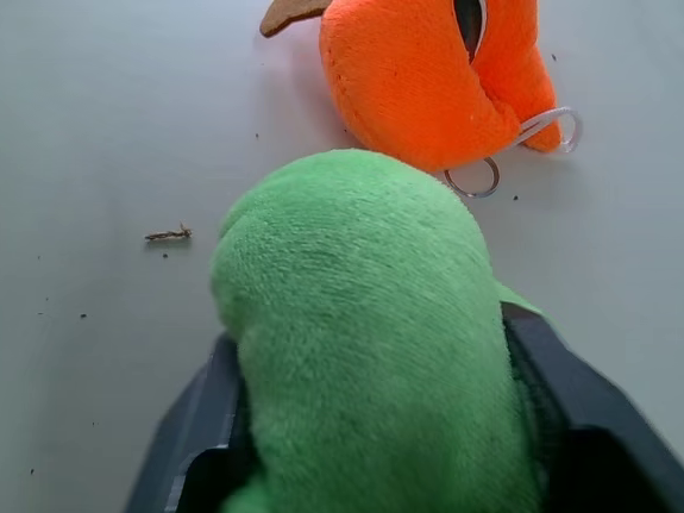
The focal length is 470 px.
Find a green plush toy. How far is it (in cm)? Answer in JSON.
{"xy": [374, 358], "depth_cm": 6.5}
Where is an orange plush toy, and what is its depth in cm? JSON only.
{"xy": [435, 72], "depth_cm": 14.4}
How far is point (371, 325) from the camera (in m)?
0.066
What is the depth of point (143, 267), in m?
0.135
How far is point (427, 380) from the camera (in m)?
0.066
